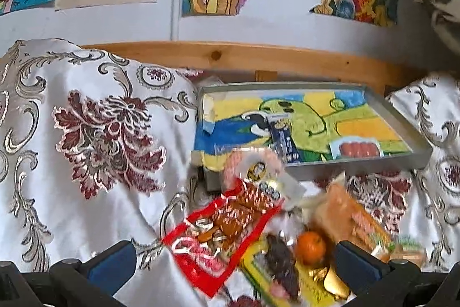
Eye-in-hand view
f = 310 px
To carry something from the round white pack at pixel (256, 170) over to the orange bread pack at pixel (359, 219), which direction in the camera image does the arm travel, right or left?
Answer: Right.
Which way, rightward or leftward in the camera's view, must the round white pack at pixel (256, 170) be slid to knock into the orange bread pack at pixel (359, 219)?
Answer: Rightward.
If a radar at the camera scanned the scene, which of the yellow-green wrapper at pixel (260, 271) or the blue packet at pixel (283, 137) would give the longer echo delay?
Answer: The blue packet.
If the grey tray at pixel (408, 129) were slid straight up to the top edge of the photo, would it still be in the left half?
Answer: No.
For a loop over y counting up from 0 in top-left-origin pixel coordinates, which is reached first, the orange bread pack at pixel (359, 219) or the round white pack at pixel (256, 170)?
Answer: The round white pack.
